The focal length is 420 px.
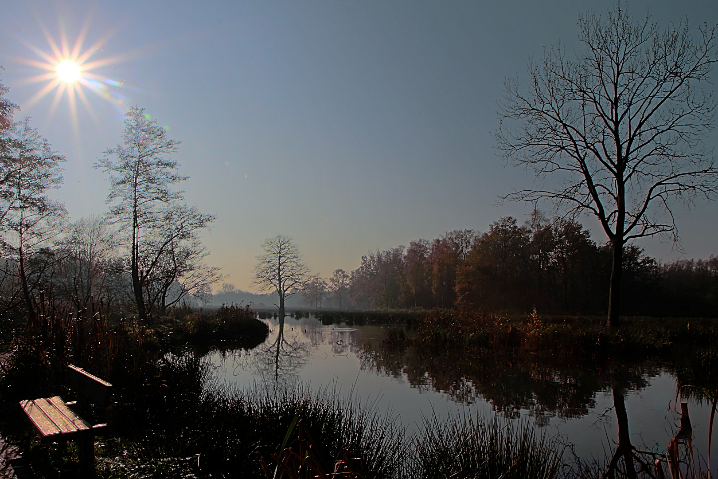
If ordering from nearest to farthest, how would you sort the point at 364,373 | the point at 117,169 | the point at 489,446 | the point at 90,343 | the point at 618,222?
the point at 489,446 < the point at 90,343 < the point at 364,373 < the point at 618,222 < the point at 117,169

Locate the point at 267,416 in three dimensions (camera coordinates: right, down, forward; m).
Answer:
(-1.07, 2.07, 4.96)

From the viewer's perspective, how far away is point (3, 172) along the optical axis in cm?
1462

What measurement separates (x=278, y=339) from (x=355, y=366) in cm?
1075

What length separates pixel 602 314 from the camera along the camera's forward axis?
3300cm

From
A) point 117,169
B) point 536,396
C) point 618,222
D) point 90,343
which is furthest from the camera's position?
point 117,169

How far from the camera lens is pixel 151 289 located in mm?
21422

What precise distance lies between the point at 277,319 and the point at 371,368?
35.9 metres

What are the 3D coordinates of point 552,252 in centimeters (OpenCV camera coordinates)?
(1821, 119, 3972)

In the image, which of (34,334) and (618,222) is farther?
(618,222)

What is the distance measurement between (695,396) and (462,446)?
6.44m

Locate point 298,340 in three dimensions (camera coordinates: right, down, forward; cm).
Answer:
(-297, 491, 2058)

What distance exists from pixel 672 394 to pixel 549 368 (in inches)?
118

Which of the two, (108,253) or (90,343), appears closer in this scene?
(90,343)

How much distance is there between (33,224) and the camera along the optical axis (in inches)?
625

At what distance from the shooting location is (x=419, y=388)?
8469mm

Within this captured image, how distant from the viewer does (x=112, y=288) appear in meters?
26.5

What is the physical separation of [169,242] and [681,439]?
2026cm

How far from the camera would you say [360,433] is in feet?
14.0

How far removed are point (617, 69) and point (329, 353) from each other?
14814 mm

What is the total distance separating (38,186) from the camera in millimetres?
15844

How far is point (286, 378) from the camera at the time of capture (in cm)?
946

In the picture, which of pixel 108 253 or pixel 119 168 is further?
pixel 108 253
